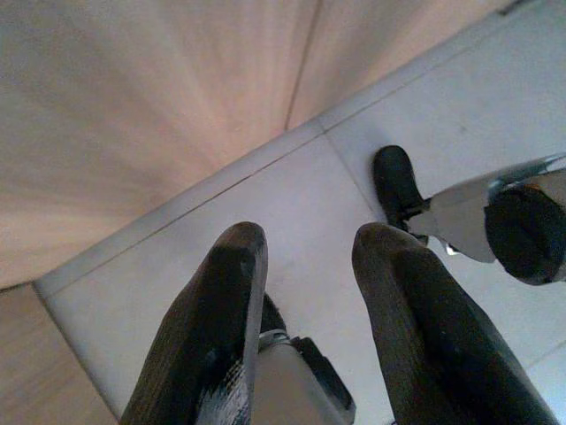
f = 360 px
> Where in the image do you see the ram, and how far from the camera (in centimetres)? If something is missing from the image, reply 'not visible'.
not visible
